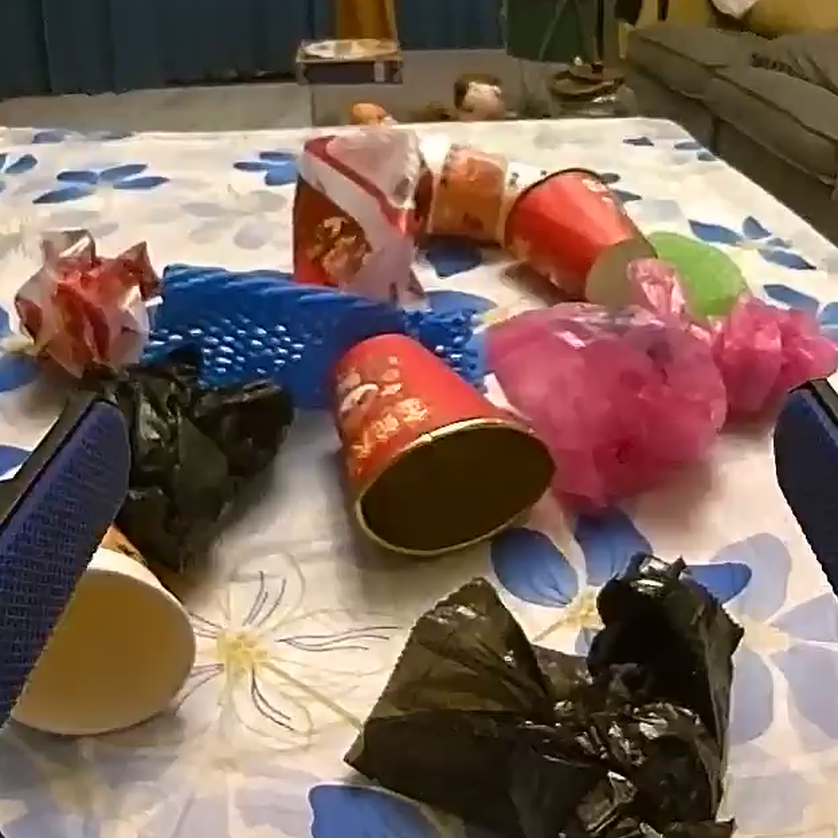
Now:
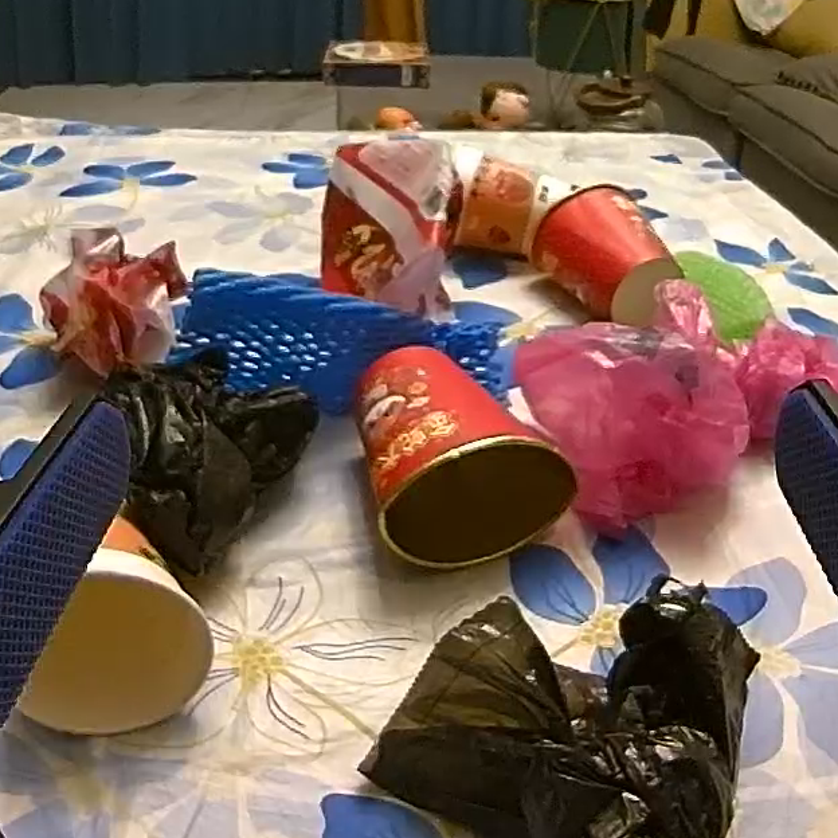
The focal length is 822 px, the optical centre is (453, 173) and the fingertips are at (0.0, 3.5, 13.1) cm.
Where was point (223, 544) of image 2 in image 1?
[203, 539]
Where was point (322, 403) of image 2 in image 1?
[298, 395]
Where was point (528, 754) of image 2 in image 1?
[512, 736]
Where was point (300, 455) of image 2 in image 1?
[277, 448]
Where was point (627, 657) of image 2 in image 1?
[606, 635]
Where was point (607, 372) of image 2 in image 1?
[578, 351]
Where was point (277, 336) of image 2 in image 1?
[250, 330]
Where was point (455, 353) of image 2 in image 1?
[429, 341]
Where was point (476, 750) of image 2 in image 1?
[460, 734]
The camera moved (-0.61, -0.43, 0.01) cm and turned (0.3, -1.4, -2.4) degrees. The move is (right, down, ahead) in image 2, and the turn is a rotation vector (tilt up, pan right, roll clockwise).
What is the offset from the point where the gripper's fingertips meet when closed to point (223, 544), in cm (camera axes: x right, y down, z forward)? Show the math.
Match in image 1: (203, 539)
Lens distortion: too large to triangulate
Estimated depth ~ 28.0 cm
Right of the camera ~ -8.7 cm
Down from the camera ~ 14.1 cm
From the fingertips = (right, down, depth) - fingertips = (-8.7, 14.1, 28.0) - (0.0, 3.5, 13.1) = (-8.7, 10.6, 14.9) cm
Is that point where the fingertips would close? no
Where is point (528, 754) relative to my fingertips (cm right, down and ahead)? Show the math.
Match in image 1: (512, 736)
Lens distortion: too large to triangulate
Estimated depth ~ 17.3 cm
Right of the camera ~ 2.0 cm
Down from the camera ~ 15.1 cm
From the fingertips = (right, down, depth) - fingertips = (2.0, 15.1, 17.3) - (0.0, 3.5, 13.1) = (2.0, 11.6, 4.2) cm
Is that point where the fingertips would close? no
